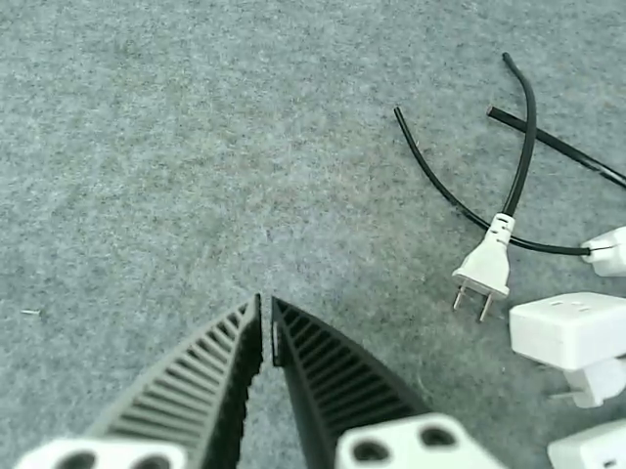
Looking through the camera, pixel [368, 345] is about 0.161 metres away.
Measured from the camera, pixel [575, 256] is 0.181 metres away.
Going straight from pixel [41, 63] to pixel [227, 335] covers 0.152 metres.
